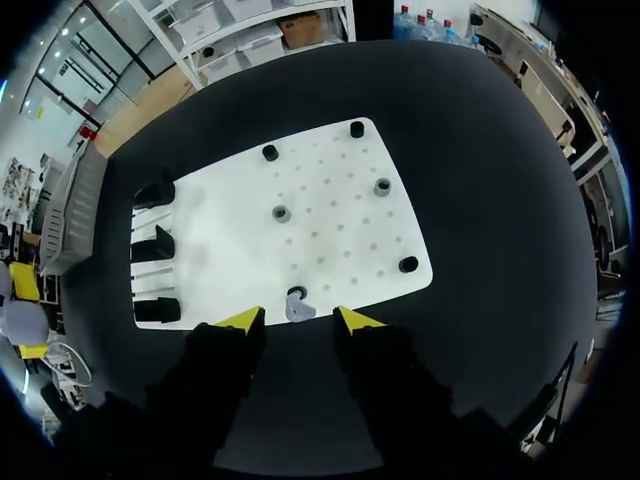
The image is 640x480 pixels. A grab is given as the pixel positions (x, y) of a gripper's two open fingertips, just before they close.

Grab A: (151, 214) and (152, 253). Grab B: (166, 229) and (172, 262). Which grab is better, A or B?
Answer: B

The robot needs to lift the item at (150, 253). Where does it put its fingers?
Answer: [[144, 236], [173, 268]]

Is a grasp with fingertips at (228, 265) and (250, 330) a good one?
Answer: No

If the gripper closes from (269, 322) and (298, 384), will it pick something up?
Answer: No

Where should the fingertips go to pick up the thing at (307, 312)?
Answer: [[282, 319], [322, 285]]

